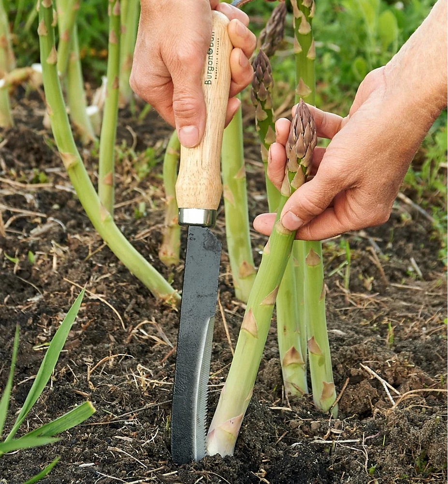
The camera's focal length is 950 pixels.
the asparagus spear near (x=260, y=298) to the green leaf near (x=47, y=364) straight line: 147 mm
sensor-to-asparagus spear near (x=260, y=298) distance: 633 mm
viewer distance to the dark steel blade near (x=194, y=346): 643 mm
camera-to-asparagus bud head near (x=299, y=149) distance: 630 mm
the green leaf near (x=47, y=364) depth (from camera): 576 mm
